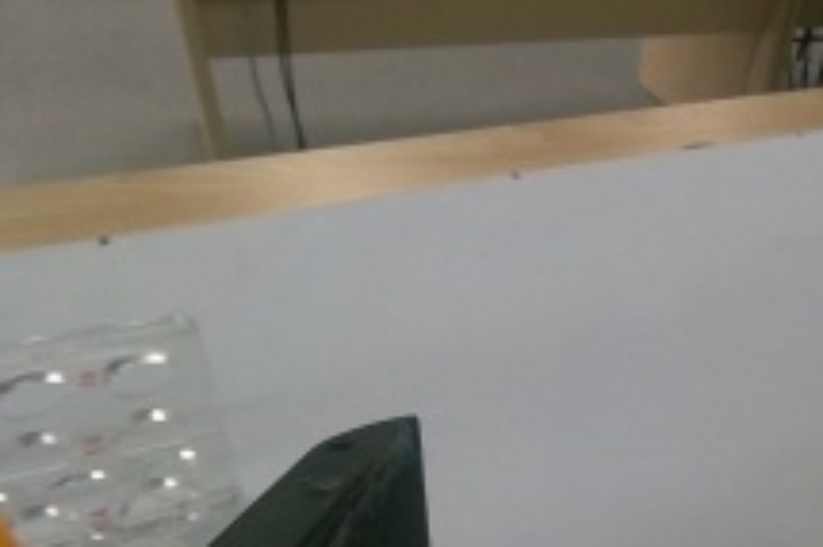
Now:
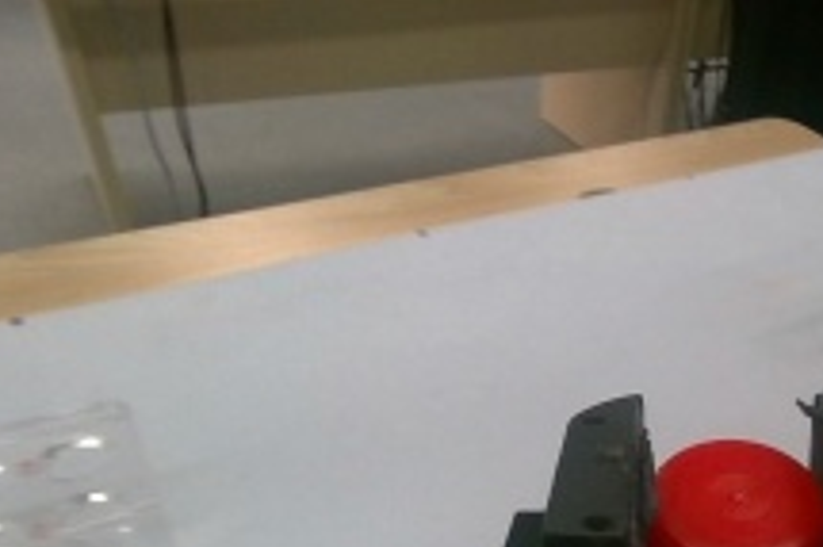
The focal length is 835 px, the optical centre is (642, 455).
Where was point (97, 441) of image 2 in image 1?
[163, 357]
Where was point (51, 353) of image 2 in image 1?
[134, 274]
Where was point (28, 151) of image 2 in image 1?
[141, 95]
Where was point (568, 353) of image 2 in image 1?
[661, 308]
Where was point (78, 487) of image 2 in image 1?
[139, 404]
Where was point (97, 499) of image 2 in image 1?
[157, 417]
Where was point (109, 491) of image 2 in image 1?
[169, 409]
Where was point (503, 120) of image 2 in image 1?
[599, 84]
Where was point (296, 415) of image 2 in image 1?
[373, 352]
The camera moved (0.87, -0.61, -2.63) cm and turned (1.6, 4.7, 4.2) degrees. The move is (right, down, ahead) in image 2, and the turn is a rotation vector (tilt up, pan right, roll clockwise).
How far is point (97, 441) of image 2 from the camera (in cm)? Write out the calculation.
In image 1: (163, 357)
Lens distortion: small
Corrected for the turn = (163, 357) rotated by (-1.6, -4.7, -4.2) degrees = (63, 416)
Disparity in x = 63 - 97 = -34 px
Pixels from centre = 63 - 642 = -579 px
Depth = (focal length × move right - pixels from centre × move ahead) / disparity = (835 × 0.87 - (-579) × (-2.63)) / (-34) = (726.45 - 1522.77) / (-34) = -796.32 / (-34) = 23.4 cm
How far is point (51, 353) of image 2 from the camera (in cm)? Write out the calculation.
In image 1: (134, 274)
Lens distortion: small
Corrected for the turn = (134, 274) rotated by (-1.6, -4.7, -4.2) degrees = (26, 331)
Disparity in x = 26 - 51 = -25 px
Pixels from centre = 26 - 642 = -616 px
Depth = (focal length × move right - pixels from centre × move ahead) / disparity = (835 × 0.87 - (-616) × (-2.63)) / (-25) = (726.45 - 1620.08) / (-25) = -893.63 / (-25) = 35.7 cm
